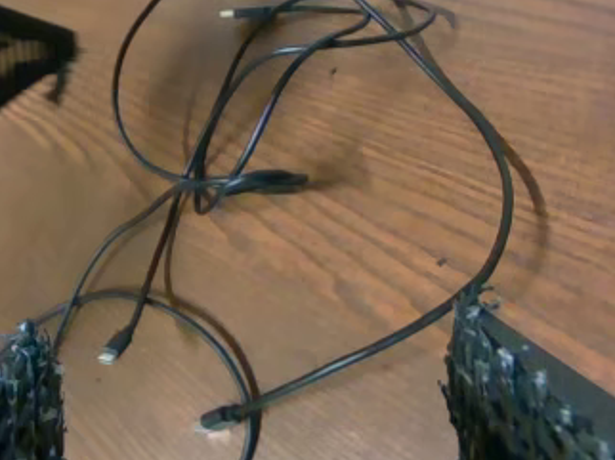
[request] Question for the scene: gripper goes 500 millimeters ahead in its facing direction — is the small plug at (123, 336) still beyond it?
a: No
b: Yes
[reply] a
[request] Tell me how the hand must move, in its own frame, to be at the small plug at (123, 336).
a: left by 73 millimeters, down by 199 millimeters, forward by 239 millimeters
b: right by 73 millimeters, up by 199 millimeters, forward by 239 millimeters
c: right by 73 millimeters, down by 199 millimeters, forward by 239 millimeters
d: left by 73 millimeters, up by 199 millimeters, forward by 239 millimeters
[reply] a
